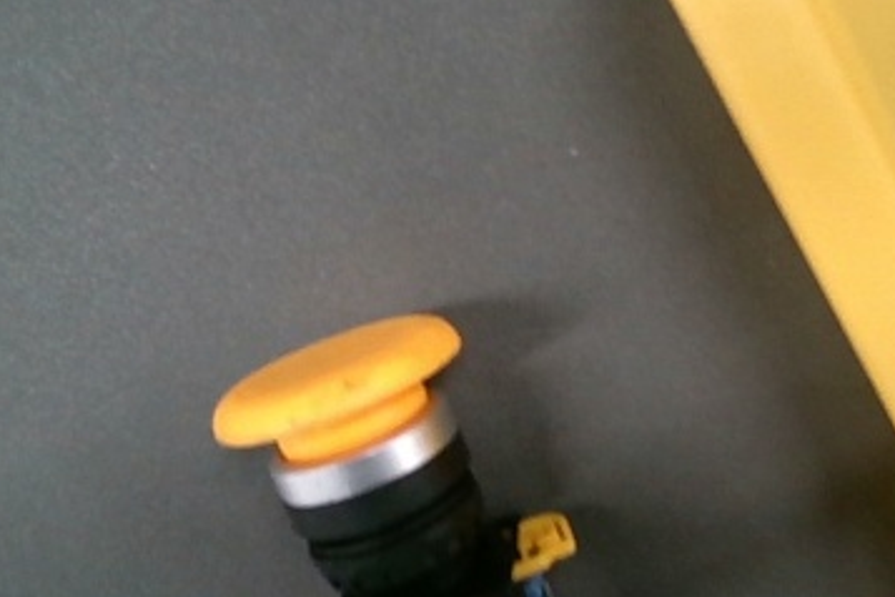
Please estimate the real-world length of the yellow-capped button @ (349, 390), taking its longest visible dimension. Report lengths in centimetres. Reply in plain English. Roughly 3.8 cm.
